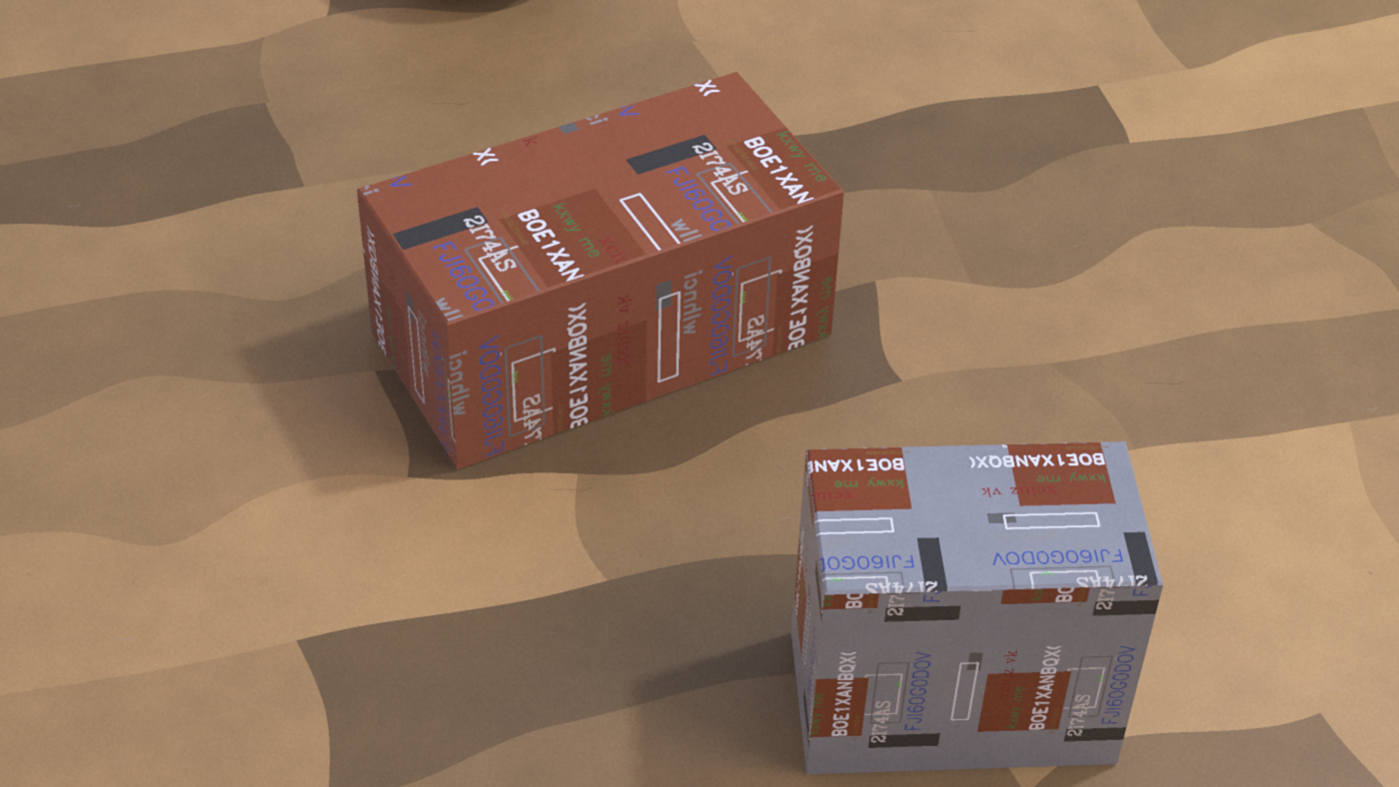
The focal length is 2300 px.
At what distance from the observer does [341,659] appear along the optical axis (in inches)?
26.49

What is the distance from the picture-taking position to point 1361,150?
85.4 centimetres

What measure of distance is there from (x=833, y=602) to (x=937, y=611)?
0.092 ft

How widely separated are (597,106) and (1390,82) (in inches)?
12.03

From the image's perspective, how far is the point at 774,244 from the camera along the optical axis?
2.398 feet

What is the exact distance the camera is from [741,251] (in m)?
0.725

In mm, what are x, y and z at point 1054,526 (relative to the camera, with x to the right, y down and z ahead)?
(94, 35, 609)

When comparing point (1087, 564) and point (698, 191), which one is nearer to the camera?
point (1087, 564)

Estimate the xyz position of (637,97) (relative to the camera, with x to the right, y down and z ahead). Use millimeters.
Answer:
(-24, -112, 866)

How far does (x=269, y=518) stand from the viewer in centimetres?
71.1

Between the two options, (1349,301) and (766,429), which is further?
(1349,301)

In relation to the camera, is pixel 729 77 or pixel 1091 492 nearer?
pixel 1091 492

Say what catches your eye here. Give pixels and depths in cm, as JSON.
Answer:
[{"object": "box", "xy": [599, 265], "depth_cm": 70.2}]

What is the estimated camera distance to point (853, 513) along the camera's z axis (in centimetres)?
61.1

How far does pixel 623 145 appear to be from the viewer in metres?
0.744

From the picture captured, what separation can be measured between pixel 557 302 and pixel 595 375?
3.9cm

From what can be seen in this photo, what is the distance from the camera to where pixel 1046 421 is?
749 millimetres

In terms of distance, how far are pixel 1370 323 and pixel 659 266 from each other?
0.835ft
